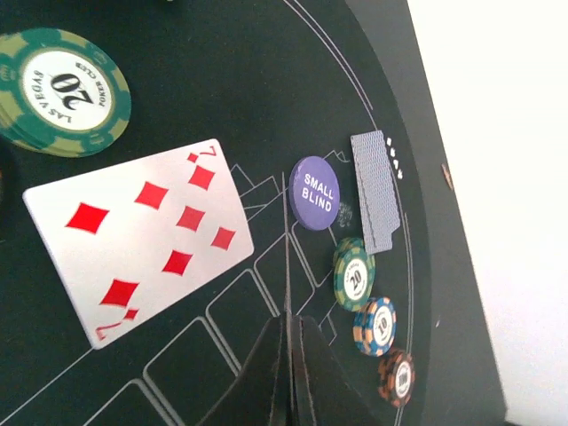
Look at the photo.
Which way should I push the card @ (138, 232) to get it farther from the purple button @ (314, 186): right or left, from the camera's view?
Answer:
left
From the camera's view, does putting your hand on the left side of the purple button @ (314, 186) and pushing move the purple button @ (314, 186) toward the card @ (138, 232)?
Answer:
no
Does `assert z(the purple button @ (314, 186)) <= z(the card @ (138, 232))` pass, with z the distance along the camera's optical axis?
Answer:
no
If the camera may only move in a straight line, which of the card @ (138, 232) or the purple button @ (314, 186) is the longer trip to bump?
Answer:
the purple button
